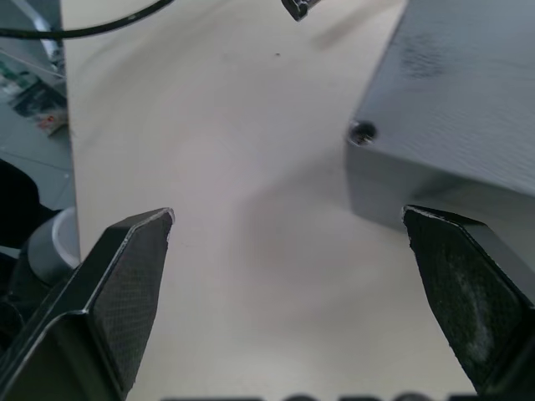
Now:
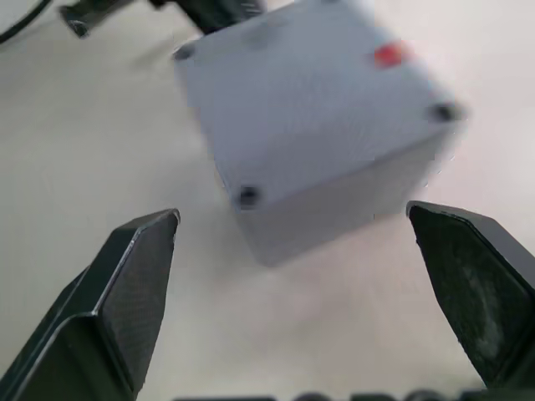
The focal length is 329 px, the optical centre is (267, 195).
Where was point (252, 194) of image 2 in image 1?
moved
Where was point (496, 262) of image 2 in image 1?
on the gripper
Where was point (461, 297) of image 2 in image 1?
on the gripper
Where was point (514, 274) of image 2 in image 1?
on the gripper
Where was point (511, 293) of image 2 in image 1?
on the gripper
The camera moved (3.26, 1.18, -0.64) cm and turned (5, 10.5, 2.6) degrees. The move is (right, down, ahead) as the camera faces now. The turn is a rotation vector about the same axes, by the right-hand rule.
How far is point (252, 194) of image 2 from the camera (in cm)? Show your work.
Same point in image 1: it moved, so can't triangulate
Depth by eye ≈ 9.7 cm
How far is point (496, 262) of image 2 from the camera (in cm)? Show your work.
Same point in image 1: it moves with the camera, so can't triangulate
Depth by eye ≈ 6.4 cm
